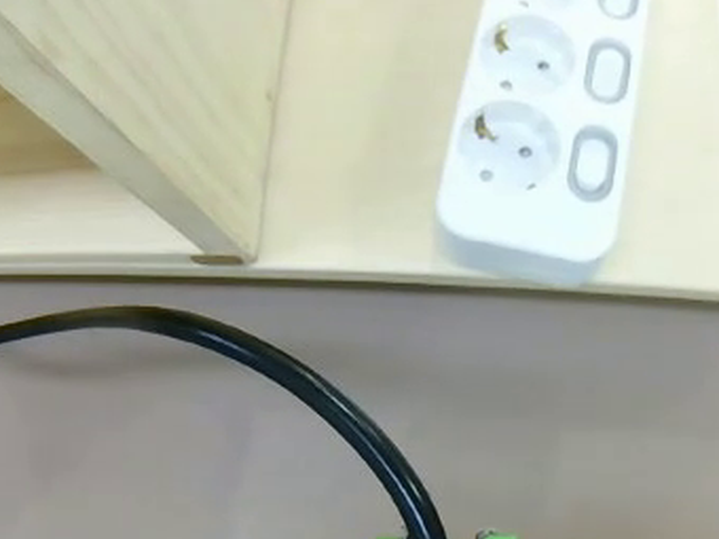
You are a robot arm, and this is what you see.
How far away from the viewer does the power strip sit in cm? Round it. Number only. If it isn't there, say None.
29

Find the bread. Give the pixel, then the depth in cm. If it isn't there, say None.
None

